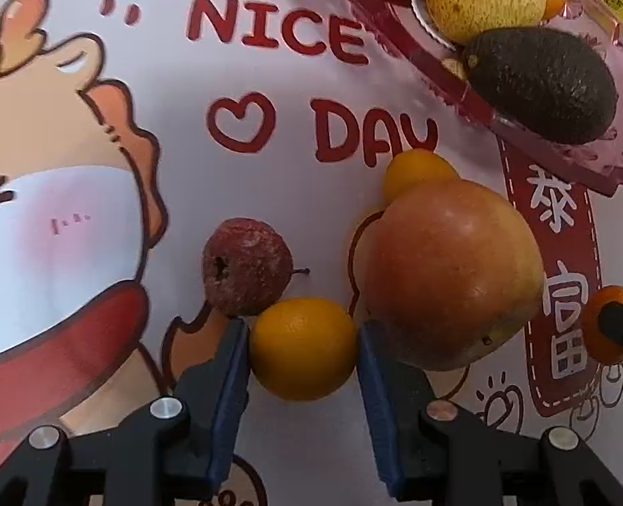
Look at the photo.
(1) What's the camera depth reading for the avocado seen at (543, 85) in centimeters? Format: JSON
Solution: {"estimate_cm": 15.1}
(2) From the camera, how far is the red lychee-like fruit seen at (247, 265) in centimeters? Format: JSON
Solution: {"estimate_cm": 12.8}
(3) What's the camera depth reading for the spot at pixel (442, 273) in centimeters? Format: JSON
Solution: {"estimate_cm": 12.0}
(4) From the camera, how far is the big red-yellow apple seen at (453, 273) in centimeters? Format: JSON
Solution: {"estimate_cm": 11.9}
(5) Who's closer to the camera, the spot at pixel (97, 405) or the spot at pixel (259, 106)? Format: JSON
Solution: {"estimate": "spot at pixel (97, 405)"}
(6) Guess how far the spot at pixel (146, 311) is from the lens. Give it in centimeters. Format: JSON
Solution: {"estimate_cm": 13.9}
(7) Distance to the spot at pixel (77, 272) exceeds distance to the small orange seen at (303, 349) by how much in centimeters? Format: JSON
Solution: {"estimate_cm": 2.3}
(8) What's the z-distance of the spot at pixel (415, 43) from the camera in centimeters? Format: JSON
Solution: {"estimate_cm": 11.7}
